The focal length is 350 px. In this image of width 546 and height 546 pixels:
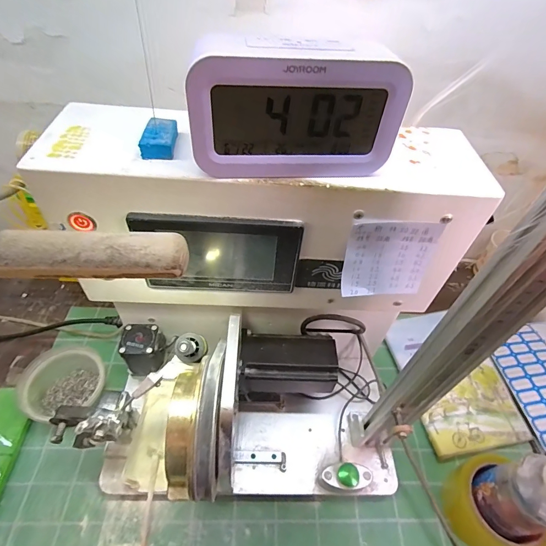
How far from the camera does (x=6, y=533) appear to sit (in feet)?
1.26

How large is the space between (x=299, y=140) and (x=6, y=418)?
0.51 m

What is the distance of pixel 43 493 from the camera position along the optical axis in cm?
41.1

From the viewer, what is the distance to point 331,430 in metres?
0.45

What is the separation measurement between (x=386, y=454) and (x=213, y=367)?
270 millimetres

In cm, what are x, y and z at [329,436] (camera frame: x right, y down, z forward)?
(7.3, 20.9, 44.5)

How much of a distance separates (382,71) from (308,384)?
1.273 ft

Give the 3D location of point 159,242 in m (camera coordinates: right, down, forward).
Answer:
(-0.060, -0.016, 0.183)

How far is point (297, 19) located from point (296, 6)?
0.042ft

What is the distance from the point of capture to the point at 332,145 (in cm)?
24.0

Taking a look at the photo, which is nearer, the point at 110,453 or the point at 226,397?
the point at 226,397

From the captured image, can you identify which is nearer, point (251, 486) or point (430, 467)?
point (251, 486)

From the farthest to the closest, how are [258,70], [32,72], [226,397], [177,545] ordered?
[32,72]
[177,545]
[226,397]
[258,70]

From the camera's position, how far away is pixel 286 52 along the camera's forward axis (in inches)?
7.92

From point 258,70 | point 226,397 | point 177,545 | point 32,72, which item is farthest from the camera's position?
point 32,72

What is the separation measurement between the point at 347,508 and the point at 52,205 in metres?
0.45

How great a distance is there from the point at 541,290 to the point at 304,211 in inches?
6.20

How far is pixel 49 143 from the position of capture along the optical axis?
25.8 cm

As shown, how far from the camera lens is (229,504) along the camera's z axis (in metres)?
0.41

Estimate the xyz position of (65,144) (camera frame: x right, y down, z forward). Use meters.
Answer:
(-0.155, -0.096, 0.259)

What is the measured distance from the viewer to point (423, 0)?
1.291ft

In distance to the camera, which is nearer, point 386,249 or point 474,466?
point 386,249

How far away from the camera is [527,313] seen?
21.5 centimetres
